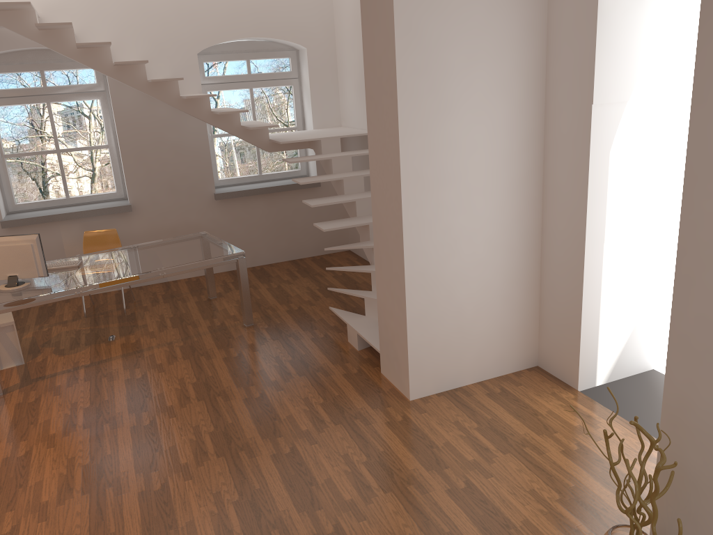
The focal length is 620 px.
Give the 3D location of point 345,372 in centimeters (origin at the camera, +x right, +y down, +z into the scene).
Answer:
(-9, 84, 493)

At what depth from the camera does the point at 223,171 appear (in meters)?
9.51

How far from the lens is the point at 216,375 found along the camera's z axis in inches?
197

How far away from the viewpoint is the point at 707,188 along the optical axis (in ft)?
6.37

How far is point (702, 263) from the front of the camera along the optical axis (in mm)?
2003

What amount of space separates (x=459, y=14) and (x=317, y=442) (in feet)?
9.37

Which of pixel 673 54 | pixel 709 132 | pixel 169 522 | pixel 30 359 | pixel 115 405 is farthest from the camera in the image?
pixel 30 359

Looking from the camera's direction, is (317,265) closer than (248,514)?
No

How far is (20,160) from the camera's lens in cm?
843

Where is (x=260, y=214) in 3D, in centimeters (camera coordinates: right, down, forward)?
(-120, -67, 774)

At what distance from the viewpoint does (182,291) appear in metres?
7.11

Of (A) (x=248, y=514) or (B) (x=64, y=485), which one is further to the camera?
(B) (x=64, y=485)

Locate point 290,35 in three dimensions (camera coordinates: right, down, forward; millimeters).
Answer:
(-781, -2747, 7326)

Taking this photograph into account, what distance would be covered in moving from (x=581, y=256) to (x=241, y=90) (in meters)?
6.61

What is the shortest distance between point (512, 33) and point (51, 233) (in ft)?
17.7

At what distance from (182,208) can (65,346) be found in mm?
2226

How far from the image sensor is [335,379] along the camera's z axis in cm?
483

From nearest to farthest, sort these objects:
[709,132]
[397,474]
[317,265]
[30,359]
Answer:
[709,132]
[397,474]
[30,359]
[317,265]

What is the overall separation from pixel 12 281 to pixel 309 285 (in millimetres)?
2996

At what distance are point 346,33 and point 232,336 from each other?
12.5 feet

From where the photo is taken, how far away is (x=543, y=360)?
4.75 meters

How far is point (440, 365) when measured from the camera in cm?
447
